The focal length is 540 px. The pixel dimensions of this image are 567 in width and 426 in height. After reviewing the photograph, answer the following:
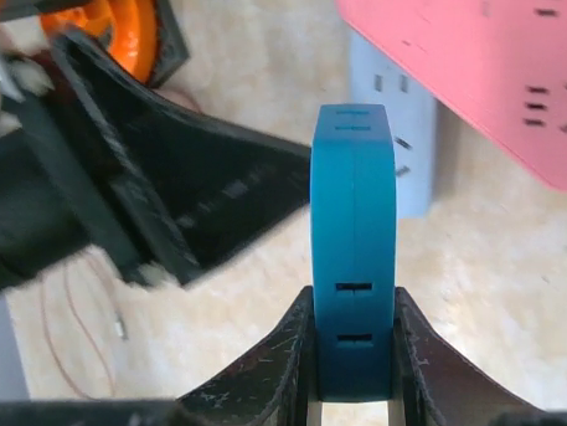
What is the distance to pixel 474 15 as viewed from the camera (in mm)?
203

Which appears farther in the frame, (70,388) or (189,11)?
(70,388)

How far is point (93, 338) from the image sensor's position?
0.581 m

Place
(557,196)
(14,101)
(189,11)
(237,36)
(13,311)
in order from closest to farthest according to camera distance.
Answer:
(14,101)
(557,196)
(237,36)
(189,11)
(13,311)

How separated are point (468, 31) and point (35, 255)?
0.187m

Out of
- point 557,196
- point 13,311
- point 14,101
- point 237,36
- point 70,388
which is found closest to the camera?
point 14,101

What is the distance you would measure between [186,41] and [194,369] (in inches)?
10.29

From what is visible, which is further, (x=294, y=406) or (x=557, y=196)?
(x=557, y=196)

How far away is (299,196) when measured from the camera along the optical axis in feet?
0.754

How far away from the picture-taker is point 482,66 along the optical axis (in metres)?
0.207

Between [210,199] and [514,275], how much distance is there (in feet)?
0.501

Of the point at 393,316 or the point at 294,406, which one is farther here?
the point at 393,316

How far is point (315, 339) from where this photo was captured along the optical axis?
0.103 meters

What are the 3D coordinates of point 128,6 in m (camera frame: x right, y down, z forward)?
(-0.106, -0.144, 0.398)

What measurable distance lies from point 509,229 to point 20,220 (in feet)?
0.685

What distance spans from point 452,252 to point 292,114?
0.135 m

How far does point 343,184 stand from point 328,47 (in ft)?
0.760

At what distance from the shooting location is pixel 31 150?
0.676ft

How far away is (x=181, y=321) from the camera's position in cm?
46.6

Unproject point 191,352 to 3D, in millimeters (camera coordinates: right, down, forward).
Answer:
(-75, 116, 464)

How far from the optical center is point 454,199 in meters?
0.272

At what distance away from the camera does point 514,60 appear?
20.1 centimetres

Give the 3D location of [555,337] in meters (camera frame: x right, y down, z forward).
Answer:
(0.132, 0.061, 0.244)
